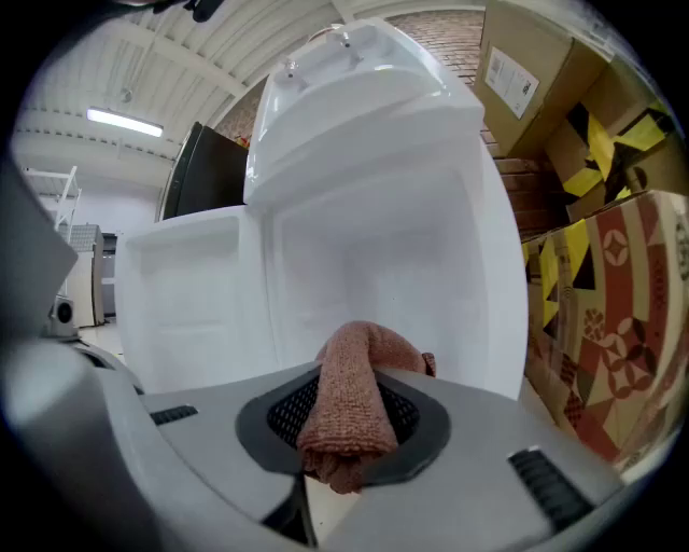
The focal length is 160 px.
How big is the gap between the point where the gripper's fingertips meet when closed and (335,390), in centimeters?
4.6

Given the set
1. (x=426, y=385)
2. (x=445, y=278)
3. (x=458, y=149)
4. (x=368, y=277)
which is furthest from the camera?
(x=368, y=277)

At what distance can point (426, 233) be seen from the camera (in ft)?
0.91

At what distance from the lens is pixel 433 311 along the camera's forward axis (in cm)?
27.7

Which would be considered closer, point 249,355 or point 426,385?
point 426,385

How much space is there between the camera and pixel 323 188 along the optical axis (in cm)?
18.2

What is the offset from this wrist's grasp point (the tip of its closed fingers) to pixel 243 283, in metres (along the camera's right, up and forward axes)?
(-0.130, 0.043, 0.091)

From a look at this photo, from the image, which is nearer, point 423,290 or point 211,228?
point 211,228

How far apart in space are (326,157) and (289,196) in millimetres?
73

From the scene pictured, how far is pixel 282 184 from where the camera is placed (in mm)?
180

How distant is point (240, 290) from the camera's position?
199 millimetres

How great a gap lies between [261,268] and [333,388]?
190 mm

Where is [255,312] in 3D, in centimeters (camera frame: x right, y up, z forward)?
(-12.0, -4.9, 19.8)

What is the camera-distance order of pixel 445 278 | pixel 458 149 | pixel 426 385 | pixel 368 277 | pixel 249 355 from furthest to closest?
pixel 368 277
pixel 445 278
pixel 249 355
pixel 458 149
pixel 426 385

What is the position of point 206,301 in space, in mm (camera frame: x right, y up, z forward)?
(-224, -42, 213)

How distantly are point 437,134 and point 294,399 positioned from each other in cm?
22.5

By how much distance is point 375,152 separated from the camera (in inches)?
5.59

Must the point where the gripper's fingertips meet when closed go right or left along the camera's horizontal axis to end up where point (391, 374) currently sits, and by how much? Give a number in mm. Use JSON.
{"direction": "right", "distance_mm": 31}

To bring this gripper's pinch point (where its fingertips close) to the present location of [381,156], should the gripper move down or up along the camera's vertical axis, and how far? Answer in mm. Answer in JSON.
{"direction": "up", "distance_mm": 175}

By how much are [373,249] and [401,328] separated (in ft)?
0.54

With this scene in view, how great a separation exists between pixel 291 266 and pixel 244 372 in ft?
0.58

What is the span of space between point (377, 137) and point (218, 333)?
336 millimetres

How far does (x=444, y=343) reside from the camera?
0.855 ft

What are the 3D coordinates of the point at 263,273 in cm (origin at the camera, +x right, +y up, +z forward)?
(-11.2, 0.3, 20.7)

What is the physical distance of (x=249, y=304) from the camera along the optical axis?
0.646ft

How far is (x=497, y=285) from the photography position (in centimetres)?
10.9

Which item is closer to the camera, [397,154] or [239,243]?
[397,154]
